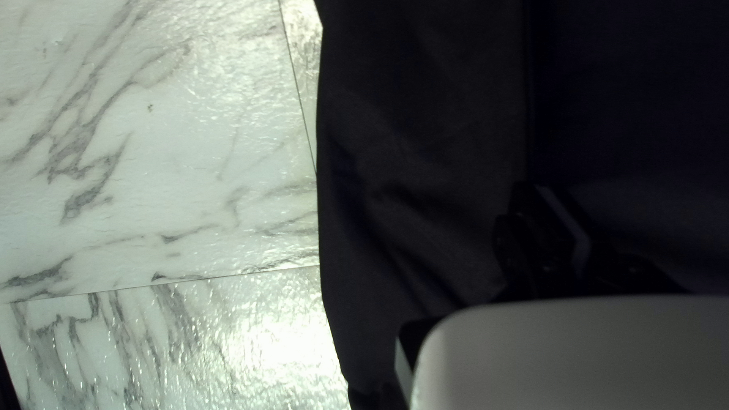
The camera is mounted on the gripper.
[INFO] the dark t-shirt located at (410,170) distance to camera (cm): 20.1
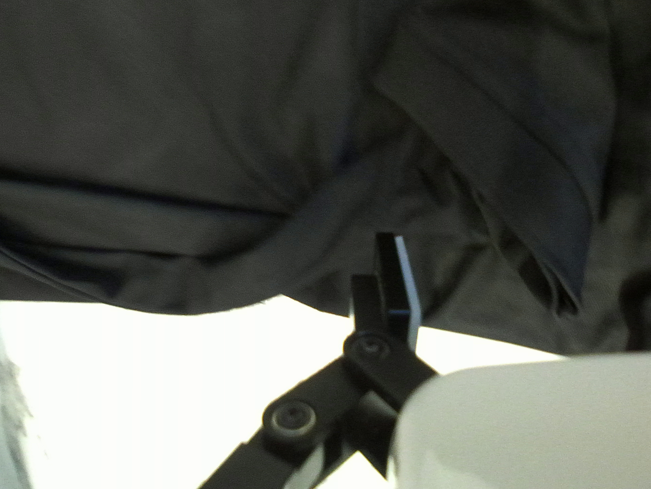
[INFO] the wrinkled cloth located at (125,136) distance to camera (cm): 29.9
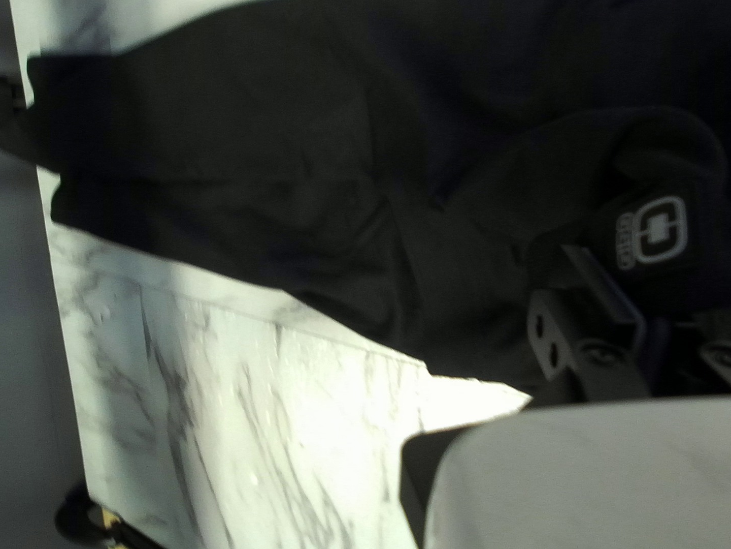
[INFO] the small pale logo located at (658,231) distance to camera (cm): 12.2
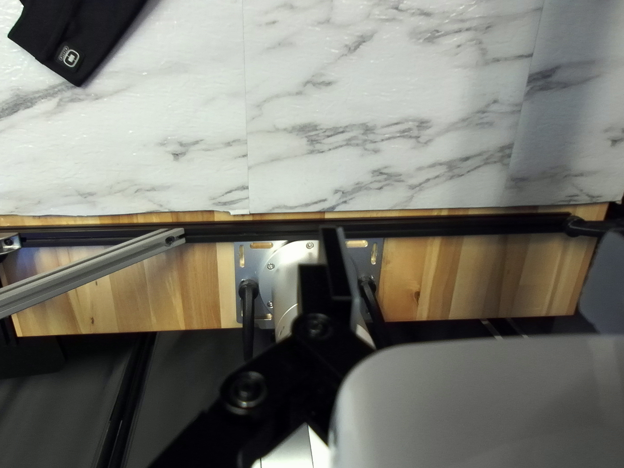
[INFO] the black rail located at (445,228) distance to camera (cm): 57.1
